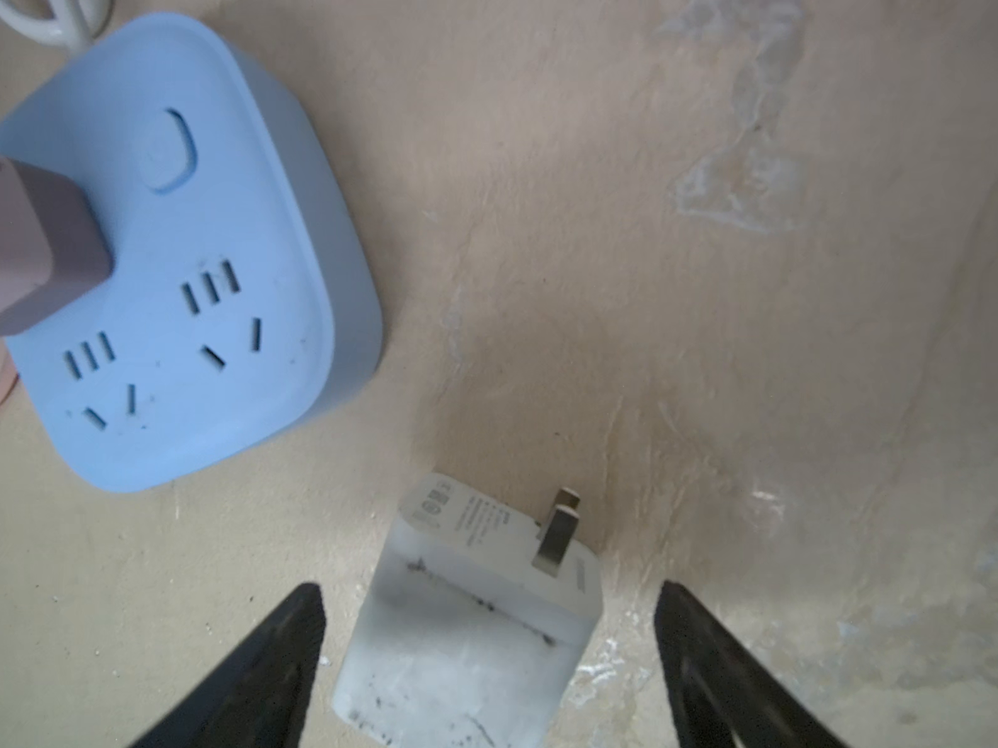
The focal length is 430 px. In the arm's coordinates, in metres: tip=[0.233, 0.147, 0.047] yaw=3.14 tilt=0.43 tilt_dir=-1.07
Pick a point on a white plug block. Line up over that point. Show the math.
White plug block: pixel (474, 631)
Where the gripper would land: (488, 609)
Offset right in the picture ≈ -0.004 m
Offset up in the picture ≈ -0.005 m
Picture right, in the arm's axes = (cos(yaw), sin(yaw)) = (cos(3.14), sin(3.14)) = (-1.000, 0.002)
Picture up, in the arm's axes = (-sin(yaw), cos(yaw)) = (-0.002, -1.000)
Move = offset right × picture right + offset up × picture up = -0.004 × (-1.000, 0.002) + (-0.005) × (-0.002, -1.000) = (0.004, 0.005) m
New position = tip + move = (0.233, 0.147) + (0.004, 0.005) = (0.237, 0.152) m
Distance to move = √(0.004² + 0.005²) = 0.006 m
Lined up before the move (within 0.02 m)? 0.006 < 0.02, so yes
